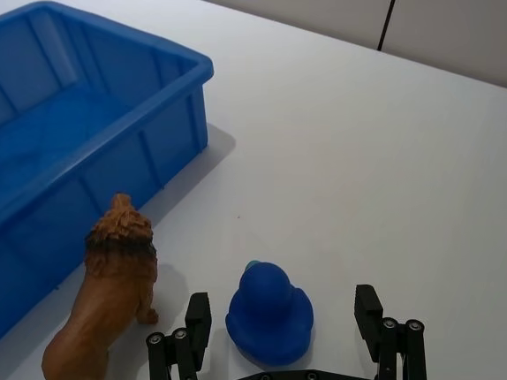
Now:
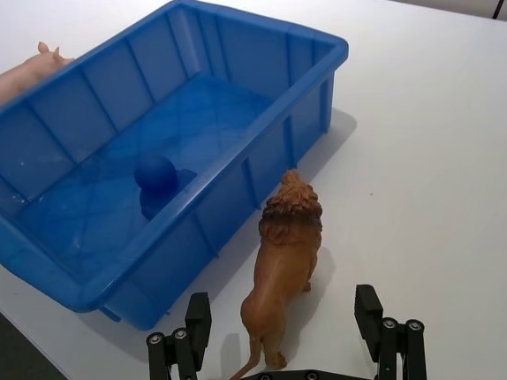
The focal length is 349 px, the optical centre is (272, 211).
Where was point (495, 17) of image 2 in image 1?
[379, 49]
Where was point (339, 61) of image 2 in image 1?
[203, 79]
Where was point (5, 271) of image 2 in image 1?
out of view
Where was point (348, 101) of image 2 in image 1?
[229, 120]
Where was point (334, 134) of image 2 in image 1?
[211, 154]
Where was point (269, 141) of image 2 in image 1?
[116, 161]
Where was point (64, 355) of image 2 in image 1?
out of view
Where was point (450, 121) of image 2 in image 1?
[326, 143]
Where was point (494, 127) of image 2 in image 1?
[365, 151]
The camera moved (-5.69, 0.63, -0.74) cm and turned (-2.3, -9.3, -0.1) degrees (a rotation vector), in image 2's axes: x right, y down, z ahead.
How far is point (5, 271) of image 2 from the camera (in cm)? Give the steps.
Same point in image 1: out of view, so can't triangulate
Depth by eye: about 24.7 cm
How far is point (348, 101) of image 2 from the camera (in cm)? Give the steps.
Same point in image 1: (229, 120)
Lens distortion: small
With the camera's turn undone = (229, 120) rotated by (2.3, 9.3, 0.1) degrees = (286, 105)
Shift in x = 286 - 348 = -62 px
Pixels from centre = 286 - 272 = 14 px
Depth = (focal length * move right - pixels from centre * move ahead) / shift = (349 * (-5.69) - 14 * (-0.74)) / (-62) = (-1985.81 - (-10.36)) / (-62) = -1975.45 / (-62) = 31.9 cm
